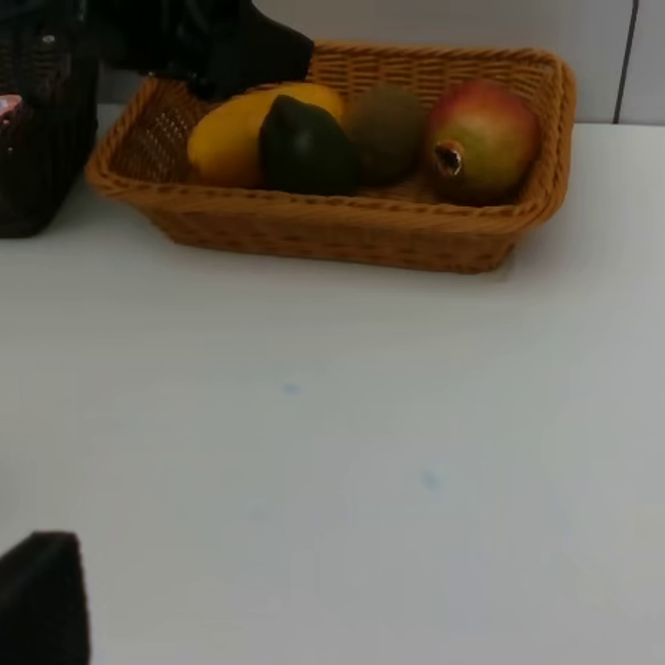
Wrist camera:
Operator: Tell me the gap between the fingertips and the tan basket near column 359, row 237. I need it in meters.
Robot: Around 0.432 meters.
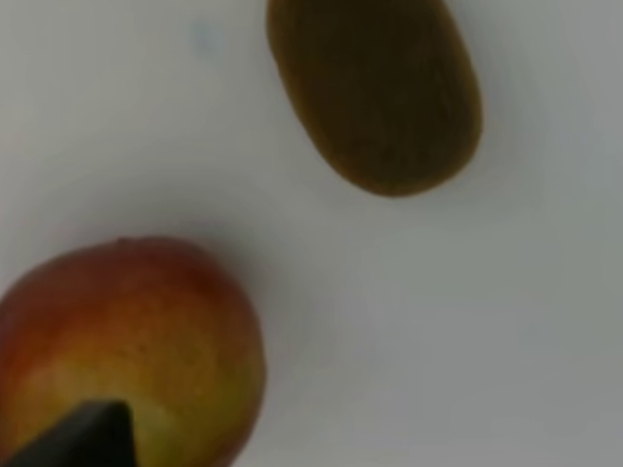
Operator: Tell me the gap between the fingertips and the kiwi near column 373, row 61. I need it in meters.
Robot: Around 0.160 meters.
